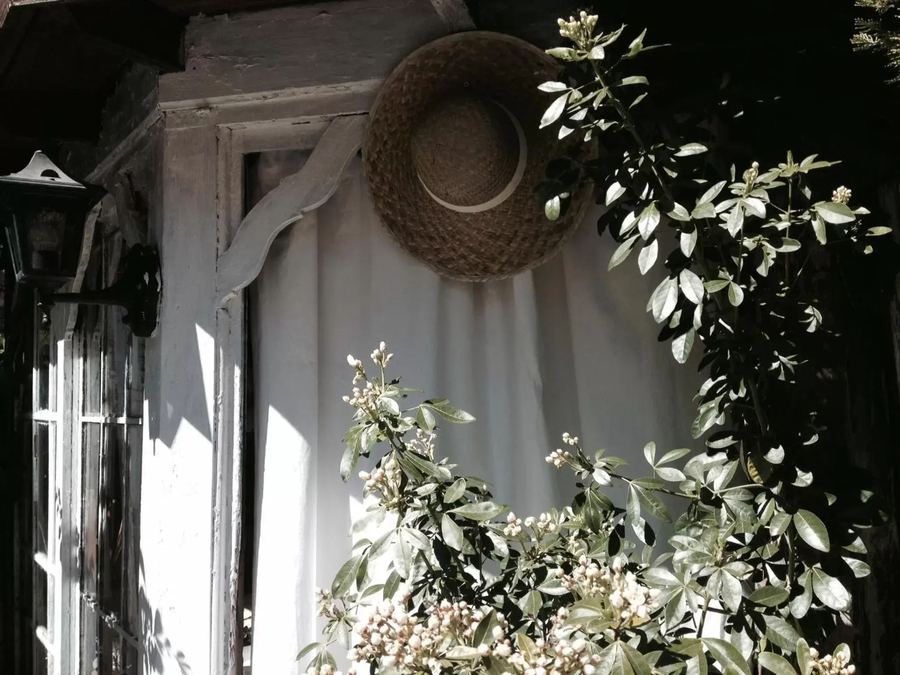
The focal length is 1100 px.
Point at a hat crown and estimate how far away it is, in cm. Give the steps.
Pixel: (466, 149)
Endpoints: (462, 206), (469, 95)
Apparent size = sqrt((469 - 462)**2 + (206 - 95)**2) = 111 px
True size ~ 16.4 cm
Depth = focal length * true size / apparent size = 1100 * 16.4 / 111 = 162.5 cm
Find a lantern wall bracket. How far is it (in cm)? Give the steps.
Pixel: (126, 292)
Endpoints: (45, 309), (161, 284)
Apparent size = sqrt((161 - 45)**2 + (309 - 284)**2) = 119 px
True size ~ 19.4 cm
Depth = focal length * true size / apparent size = 1100 * 19.4 / 119 = 179.3 cm
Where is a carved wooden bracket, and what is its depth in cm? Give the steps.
Pixel: (288, 204)
Endpoints: (216, 300), (365, 116)
Apparent size = sqrt((365 - 216)**2 + (300 - 116)**2) = 237 px
True size ~ 36.7 cm
Depth = focal length * true size / apparent size = 1100 * 36.7 / 237 = 170.3 cm
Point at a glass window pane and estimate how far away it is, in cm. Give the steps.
Pixel: (114, 519)
Endpoints: (111, 613), (114, 424)
Apparent size = sqrt((114 - 111)**2 + (613 - 424)**2) = 189 px
True size ~ 36.8 cm
Depth = focal length * true size / apparent size = 1100 * 36.8 / 189 = 214.2 cm
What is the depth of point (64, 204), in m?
1.725
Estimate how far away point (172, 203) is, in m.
1.755
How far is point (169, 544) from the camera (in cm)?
171.7
